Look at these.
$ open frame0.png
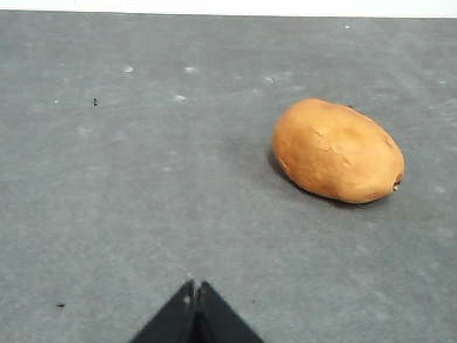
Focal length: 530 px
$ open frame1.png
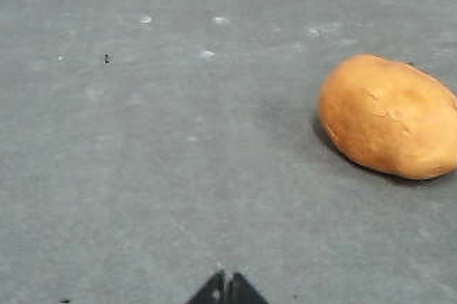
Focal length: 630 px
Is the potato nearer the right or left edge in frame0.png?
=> Right
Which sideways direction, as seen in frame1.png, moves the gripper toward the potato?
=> Right
